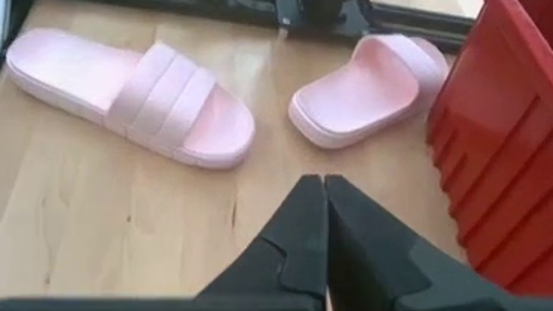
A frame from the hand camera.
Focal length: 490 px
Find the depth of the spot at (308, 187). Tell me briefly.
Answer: 9.4 centimeters or so.
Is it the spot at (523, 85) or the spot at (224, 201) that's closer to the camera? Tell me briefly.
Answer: Going with the spot at (523, 85).
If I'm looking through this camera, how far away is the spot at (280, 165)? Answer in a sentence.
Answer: That's 48.5 centimeters.
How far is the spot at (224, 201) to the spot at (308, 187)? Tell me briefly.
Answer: About 35.6 centimeters, straight-line.
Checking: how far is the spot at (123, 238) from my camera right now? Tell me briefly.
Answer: Approximately 40.0 centimeters.
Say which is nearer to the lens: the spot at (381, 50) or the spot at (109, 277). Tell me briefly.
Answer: The spot at (109, 277), I think.
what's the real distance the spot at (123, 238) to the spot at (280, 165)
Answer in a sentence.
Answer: I'd say 16.4 centimeters.
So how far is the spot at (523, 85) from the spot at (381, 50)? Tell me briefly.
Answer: 21.0 centimeters
